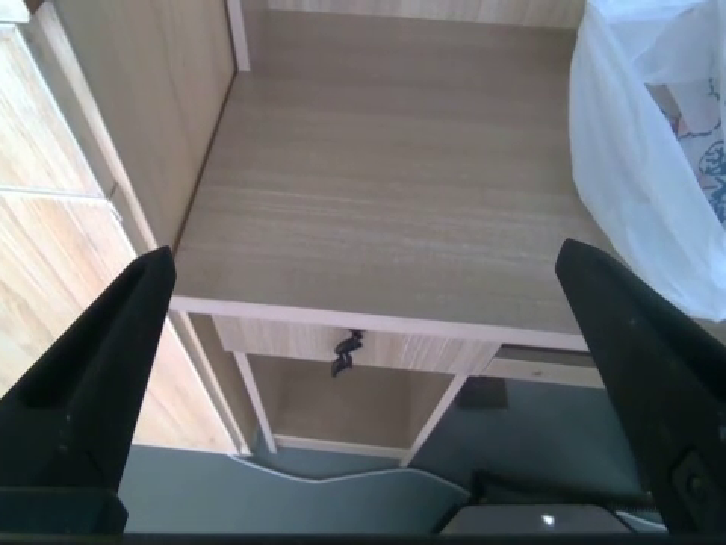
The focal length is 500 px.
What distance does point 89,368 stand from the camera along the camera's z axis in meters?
0.09

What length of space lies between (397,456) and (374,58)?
0.75 meters

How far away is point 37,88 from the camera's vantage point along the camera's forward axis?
0.873 ft

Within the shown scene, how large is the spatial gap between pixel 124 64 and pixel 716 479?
0.37m

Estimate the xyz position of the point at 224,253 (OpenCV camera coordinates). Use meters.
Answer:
(-0.129, -0.017, 0.459)

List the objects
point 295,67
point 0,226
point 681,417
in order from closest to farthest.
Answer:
1. point 681,417
2. point 0,226
3. point 295,67

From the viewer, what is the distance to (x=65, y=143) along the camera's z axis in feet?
0.98

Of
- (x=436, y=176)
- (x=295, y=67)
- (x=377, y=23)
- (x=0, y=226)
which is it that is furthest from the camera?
(x=377, y=23)

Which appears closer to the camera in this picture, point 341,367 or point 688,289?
point 688,289

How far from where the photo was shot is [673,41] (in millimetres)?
577

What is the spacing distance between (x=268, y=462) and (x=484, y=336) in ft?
2.47

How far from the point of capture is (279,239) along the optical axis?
47.3 cm

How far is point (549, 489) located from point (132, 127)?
1066mm

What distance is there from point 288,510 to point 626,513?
0.69 meters

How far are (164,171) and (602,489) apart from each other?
1086 millimetres

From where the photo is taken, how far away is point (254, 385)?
0.70 m

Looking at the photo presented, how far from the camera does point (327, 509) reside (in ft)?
3.30

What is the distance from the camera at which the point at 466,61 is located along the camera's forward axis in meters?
0.66

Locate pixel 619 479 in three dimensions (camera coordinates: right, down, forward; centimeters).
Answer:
(54.0, 43.8, 109.6)

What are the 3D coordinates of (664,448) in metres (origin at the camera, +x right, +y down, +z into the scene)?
(0.054, 0.032, 0.095)

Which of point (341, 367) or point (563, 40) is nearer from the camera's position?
point (341, 367)

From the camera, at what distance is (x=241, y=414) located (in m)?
0.86

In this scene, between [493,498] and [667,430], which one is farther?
[493,498]
